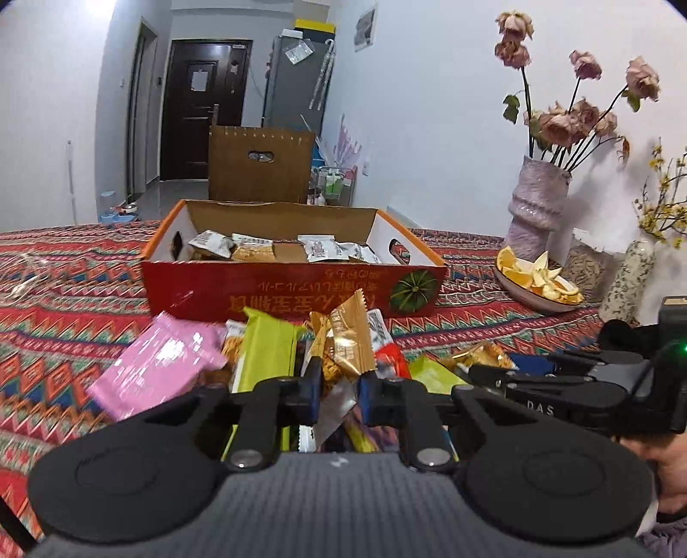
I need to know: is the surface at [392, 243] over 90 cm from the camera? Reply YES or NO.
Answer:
NO
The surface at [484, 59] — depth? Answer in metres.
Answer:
0.828 m
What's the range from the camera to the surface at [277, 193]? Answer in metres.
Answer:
1.120 m
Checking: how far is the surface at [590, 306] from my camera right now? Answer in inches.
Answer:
19.2 in
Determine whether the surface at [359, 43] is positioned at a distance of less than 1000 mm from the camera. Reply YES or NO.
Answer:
NO
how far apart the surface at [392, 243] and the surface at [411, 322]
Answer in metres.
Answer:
0.156 m
